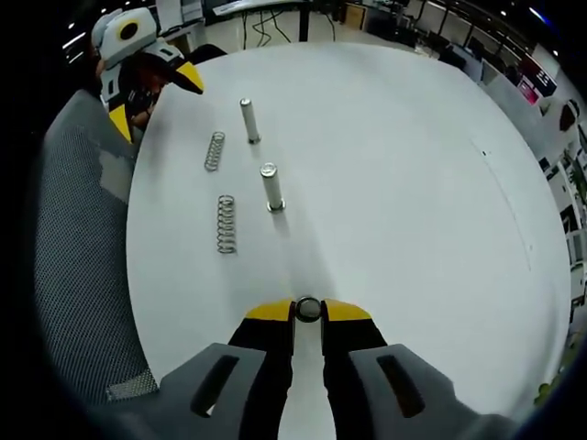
The picture puts the spot at (201, 115) at a depth of 24.4 cm.
The camera sees the spot at (306, 354) at a depth of 12.9 cm.
Seen from the camera, the spot at (461, 202) lies at a depth of 18.8 cm.
Looking through the camera, the spot at (215, 77) is about 29.8 cm away.
Between the spot at (303, 213) and the spot at (208, 81), the greater distance from the camera belongs to the spot at (208, 81).
From where the picture was taken, the spot at (226, 279) is about 15.3 cm away.
